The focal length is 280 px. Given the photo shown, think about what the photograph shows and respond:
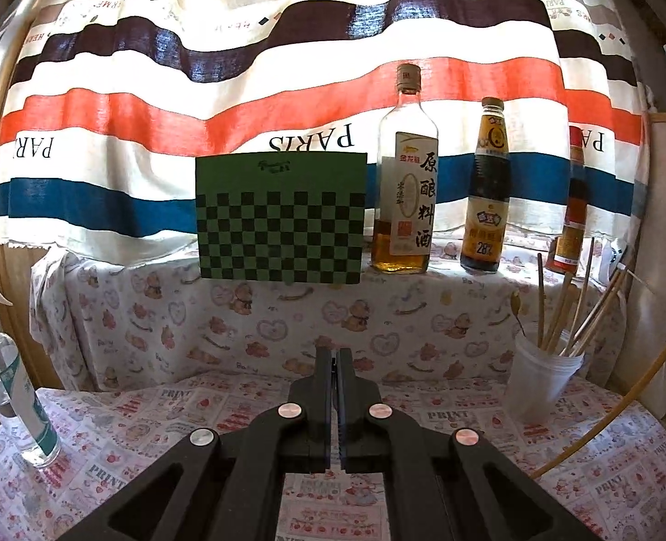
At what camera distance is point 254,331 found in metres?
0.321

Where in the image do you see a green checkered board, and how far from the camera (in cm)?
(281, 219), 26.8 cm

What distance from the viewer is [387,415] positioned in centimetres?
7.5

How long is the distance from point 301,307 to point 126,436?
0.263m

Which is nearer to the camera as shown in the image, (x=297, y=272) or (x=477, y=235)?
(x=297, y=272)

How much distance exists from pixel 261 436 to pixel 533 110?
0.423 meters

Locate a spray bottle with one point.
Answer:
(7, 384)

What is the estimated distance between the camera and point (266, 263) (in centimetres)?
28.3

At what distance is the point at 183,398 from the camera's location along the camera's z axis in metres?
0.297

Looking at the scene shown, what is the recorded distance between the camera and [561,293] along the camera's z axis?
178mm

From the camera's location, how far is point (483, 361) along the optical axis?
0.340 meters

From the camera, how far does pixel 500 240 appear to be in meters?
0.331

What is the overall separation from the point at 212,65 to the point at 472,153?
1.309ft

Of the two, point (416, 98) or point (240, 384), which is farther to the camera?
point (240, 384)

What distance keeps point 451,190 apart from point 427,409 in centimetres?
28.5

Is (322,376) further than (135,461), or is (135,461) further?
(135,461)

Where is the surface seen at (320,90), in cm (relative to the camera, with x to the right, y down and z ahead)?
(-1.5, -24.3, 32.3)

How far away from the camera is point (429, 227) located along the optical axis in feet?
1.039

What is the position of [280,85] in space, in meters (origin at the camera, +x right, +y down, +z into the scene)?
(-0.064, -0.234, 0.294)
